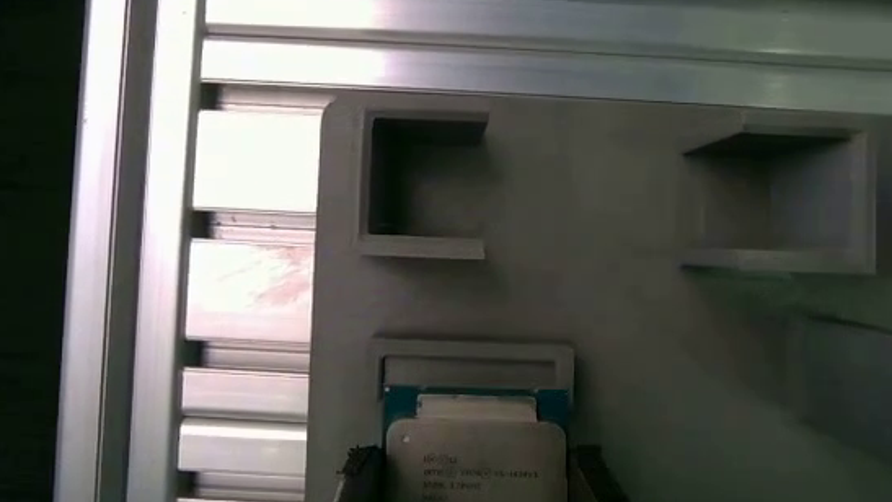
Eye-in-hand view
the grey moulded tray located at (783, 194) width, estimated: 5 cm
